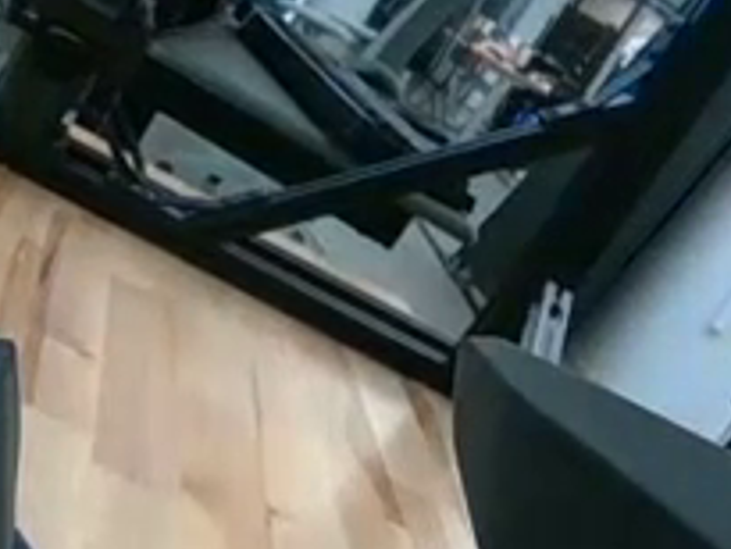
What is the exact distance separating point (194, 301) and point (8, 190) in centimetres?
14.9

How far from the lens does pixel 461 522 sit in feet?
2.530

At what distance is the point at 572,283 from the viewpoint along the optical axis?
3.200 ft

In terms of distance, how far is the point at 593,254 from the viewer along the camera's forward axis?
963 mm

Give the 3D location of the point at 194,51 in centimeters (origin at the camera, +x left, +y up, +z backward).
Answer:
(18.5, 24.0, -122.2)

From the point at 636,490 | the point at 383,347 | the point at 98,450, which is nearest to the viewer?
the point at 636,490

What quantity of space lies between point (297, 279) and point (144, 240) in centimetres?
15.7

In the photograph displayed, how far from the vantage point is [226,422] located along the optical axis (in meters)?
0.663

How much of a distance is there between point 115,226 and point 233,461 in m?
0.264

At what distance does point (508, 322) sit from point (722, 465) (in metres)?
0.911

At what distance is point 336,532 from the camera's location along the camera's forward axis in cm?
63.6

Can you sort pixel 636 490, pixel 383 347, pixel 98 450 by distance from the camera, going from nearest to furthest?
pixel 636 490 < pixel 98 450 < pixel 383 347

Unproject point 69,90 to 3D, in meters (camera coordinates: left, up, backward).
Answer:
(0.206, 0.127, -0.778)

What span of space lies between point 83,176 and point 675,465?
2.539 ft

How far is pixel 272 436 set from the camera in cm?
69.3

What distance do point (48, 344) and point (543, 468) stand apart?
0.542 meters

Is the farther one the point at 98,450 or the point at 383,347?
the point at 383,347

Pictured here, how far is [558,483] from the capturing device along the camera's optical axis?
0.297 feet

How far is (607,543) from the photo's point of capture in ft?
0.277

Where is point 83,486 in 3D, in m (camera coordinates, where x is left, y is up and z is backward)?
(0.126, -0.095, -0.507)

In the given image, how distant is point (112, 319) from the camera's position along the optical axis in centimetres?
68.4
